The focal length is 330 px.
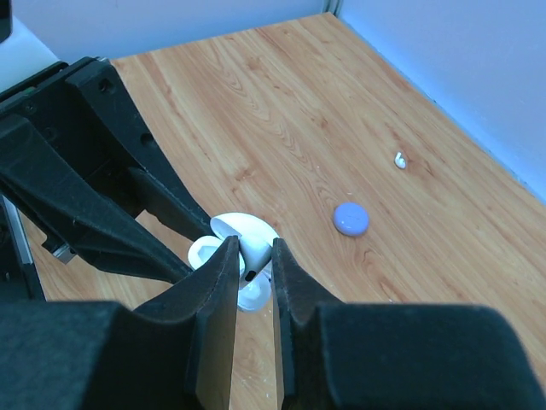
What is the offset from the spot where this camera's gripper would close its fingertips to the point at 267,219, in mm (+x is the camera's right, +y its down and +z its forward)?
(2, 3, 310)

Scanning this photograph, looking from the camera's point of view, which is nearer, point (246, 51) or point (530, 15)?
point (530, 15)

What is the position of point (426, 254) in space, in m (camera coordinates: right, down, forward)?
(0.222, 0.073, 0.468)

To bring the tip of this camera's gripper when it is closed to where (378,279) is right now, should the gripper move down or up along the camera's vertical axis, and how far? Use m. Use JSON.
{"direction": "down", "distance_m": 0.082}

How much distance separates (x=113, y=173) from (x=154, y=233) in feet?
0.797

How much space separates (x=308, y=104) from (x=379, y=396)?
1.978 feet

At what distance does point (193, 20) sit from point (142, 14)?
0.320 ft

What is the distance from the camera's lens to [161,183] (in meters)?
0.177

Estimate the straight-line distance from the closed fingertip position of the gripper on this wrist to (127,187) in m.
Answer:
0.104

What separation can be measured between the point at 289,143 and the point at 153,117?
222 millimetres

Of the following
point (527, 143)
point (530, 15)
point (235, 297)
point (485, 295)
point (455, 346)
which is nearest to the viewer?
point (455, 346)

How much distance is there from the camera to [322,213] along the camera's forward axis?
47.8 cm

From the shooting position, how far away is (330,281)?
0.425m

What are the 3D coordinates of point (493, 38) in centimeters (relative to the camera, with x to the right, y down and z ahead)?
(37.4, -27.5, 55.1)

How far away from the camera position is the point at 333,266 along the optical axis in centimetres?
43.7

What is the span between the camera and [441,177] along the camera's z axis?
551 millimetres

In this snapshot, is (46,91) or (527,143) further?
(527,143)

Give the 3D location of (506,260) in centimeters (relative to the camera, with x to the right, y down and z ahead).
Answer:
(34.6, 8.5, 48.2)

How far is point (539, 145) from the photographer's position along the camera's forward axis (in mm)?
555

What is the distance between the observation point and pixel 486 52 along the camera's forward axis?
56.6cm

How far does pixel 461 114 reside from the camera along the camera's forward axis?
0.645m

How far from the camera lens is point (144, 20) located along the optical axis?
1.942 ft

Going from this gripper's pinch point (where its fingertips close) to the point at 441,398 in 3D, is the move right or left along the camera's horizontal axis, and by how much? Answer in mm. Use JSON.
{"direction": "right", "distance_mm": 21}

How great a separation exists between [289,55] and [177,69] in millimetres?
225

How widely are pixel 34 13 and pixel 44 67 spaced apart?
476mm

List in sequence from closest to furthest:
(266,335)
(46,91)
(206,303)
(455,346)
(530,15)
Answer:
(455,346)
(206,303)
(46,91)
(266,335)
(530,15)

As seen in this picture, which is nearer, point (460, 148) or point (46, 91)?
point (46, 91)
